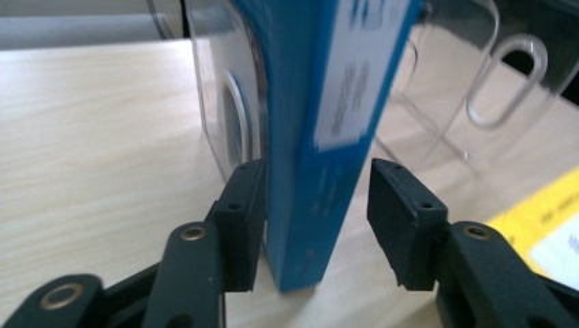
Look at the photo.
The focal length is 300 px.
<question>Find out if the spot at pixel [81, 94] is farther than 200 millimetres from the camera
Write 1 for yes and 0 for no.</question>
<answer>1</answer>
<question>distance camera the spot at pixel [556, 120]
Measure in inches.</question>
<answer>Roughly 16 inches</answer>
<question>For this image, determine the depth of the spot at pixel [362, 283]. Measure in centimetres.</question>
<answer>Roughly 20 centimetres</answer>
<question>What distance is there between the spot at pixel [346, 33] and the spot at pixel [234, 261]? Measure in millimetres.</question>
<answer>Roughly 66 millimetres</answer>
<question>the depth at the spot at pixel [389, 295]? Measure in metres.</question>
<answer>Roughly 0.19 metres</answer>
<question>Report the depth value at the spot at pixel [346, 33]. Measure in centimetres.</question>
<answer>Roughly 8 centimetres</answer>
